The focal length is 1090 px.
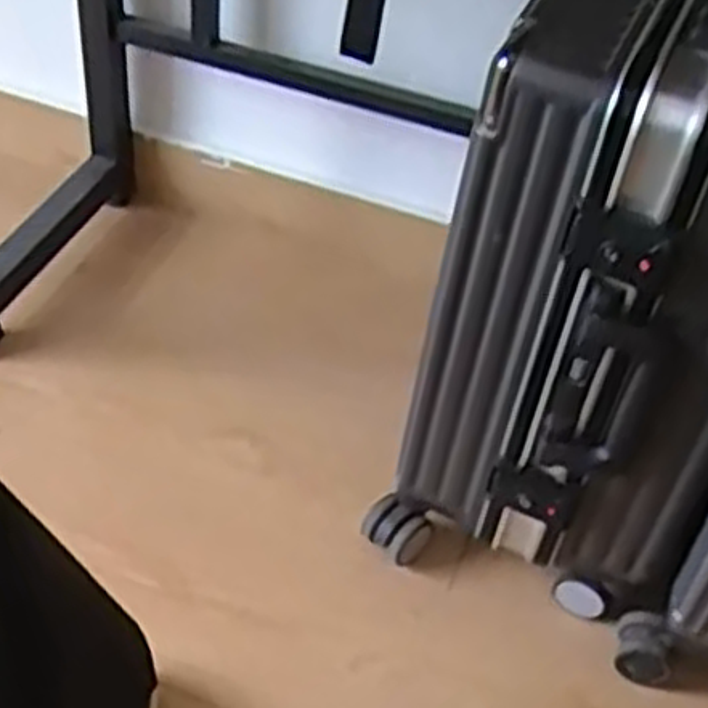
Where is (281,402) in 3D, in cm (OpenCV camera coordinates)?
(-7.8, 5.2, 118.0)

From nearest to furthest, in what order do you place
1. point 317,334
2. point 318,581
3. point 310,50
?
1. point 318,581
2. point 310,50
3. point 317,334

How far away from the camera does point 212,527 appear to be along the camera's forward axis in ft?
3.53

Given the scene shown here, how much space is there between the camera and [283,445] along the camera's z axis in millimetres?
1146

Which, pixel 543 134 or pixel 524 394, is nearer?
pixel 543 134

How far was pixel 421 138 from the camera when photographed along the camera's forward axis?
1.23 meters

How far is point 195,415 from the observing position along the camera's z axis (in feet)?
3.82

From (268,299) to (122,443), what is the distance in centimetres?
30.3

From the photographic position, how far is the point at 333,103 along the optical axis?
120.8 cm

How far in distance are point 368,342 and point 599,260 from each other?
2.085 feet

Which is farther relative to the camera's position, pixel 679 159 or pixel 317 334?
pixel 317 334

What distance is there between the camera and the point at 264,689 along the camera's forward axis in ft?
3.13

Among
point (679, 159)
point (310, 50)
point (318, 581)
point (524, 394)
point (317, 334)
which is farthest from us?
point (317, 334)

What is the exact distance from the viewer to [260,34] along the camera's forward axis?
1.17 m

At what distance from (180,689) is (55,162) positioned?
2.080 feet

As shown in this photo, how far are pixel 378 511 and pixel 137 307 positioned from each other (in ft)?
1.31

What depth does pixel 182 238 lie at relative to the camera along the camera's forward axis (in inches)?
52.20

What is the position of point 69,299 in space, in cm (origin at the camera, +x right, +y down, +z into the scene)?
(-32.1, -6.2, 122.7)

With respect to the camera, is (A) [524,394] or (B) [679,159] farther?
(A) [524,394]

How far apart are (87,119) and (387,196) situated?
368 mm

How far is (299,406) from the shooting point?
117.3cm

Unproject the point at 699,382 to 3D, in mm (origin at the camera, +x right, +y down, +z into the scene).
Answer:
(251, 21, 802)

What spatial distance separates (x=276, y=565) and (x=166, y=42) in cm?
57.3
